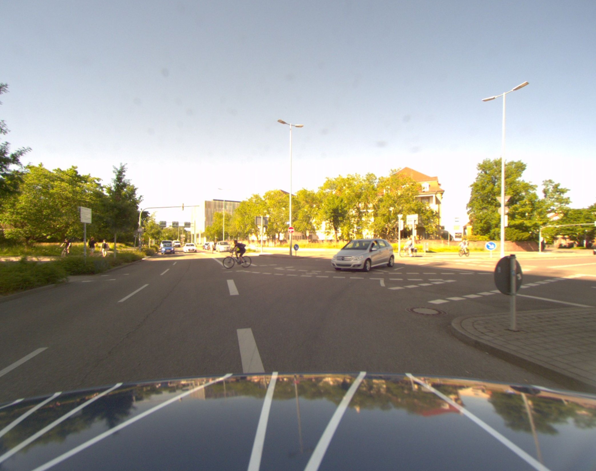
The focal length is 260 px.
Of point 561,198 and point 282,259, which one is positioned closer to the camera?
point 282,259

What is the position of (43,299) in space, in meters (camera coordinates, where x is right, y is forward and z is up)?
(-7.83, 7.23, -1.95)

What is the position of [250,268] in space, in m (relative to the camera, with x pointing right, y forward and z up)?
(-2.98, 15.63, -2.02)

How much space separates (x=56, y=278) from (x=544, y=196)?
81.6m

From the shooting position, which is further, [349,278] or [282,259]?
[282,259]

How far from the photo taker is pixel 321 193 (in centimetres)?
6634

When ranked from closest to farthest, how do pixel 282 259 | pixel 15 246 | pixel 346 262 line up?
pixel 346 262 → pixel 282 259 → pixel 15 246

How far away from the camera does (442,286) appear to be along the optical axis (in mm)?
9495

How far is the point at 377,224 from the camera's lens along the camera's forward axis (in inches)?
2412

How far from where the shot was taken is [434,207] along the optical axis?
2747 inches

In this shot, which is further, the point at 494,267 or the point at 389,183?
the point at 389,183

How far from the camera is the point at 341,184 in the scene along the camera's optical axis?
6522 cm

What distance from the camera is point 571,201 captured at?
5773 cm

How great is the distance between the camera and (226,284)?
991cm

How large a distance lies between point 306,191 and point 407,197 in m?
24.2

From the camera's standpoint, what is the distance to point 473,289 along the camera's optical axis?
895 cm

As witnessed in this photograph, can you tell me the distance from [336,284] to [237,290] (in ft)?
11.9

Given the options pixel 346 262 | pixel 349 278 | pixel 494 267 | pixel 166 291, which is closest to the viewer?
pixel 166 291

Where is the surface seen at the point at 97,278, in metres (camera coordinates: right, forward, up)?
(-9.71, 11.66, -2.09)

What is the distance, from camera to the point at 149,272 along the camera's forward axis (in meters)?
14.0

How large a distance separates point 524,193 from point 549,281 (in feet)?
270

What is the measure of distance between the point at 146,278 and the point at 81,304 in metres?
4.97

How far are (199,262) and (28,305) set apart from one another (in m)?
14.3
